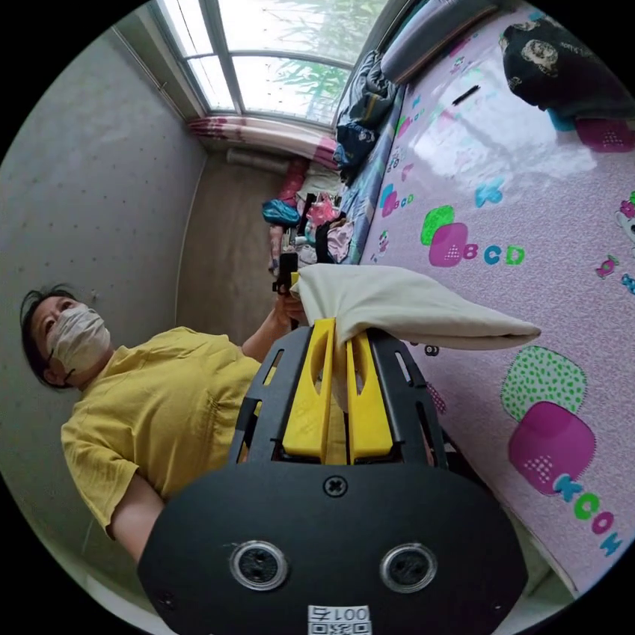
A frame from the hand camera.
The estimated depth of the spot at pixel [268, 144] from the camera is 2.38 m.
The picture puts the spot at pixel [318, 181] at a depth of 2.80 m.
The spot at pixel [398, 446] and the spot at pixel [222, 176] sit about 4.40 m from each other.
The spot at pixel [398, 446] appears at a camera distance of 0.06 m.
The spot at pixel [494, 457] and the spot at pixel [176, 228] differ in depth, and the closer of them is the spot at pixel [494, 457].
